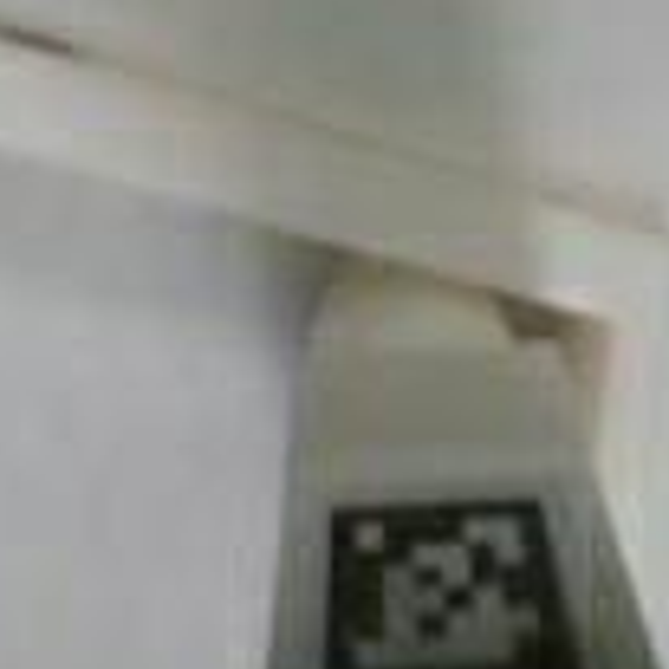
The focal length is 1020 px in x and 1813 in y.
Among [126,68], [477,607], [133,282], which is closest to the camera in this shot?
[477,607]

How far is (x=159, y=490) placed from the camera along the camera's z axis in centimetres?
15.1

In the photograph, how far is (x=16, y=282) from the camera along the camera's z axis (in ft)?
0.48

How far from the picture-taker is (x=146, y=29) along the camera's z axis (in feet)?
0.38

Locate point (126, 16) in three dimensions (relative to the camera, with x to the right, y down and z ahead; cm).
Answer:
(-2.3, -2.0, 11.6)

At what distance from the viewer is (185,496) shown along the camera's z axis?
15.1 centimetres

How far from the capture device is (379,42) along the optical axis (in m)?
0.12

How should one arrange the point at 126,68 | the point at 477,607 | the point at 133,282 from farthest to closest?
the point at 133,282 → the point at 126,68 → the point at 477,607

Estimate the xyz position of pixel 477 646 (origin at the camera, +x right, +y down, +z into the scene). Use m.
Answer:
(0.011, 0.013, 0.075)

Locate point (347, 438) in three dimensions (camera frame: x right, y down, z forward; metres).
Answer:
(0.001, 0.005, 0.094)

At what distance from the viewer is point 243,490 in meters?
0.15

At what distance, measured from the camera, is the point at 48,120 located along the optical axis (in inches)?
4.61

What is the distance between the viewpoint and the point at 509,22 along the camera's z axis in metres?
0.12

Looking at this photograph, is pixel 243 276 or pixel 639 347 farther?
pixel 243 276

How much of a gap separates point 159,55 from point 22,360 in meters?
0.04

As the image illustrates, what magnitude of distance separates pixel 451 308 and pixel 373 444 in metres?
0.03

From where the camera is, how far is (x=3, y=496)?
0.15 metres

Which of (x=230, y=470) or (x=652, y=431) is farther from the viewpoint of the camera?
(x=230, y=470)

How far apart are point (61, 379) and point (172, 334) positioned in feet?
0.05

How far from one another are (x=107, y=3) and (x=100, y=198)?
0.103 ft

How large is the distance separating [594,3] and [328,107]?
31mm

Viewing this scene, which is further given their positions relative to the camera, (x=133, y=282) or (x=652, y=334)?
(x=133, y=282)
